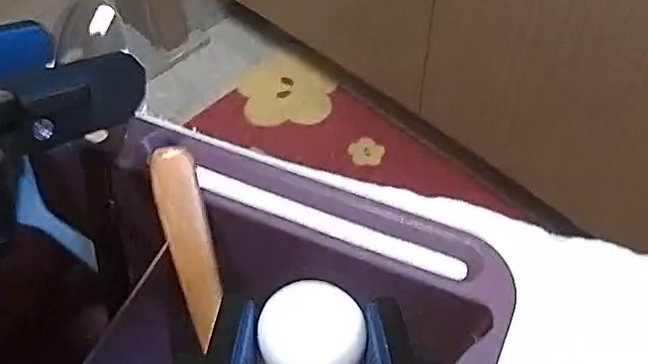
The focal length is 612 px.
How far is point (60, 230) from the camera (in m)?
0.20
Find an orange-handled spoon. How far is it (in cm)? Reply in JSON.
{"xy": [190, 244], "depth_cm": 16.5}
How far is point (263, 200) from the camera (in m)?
0.17
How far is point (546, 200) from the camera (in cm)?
77.5
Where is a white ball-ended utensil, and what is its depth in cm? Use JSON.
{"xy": [310, 330], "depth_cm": 10.7}
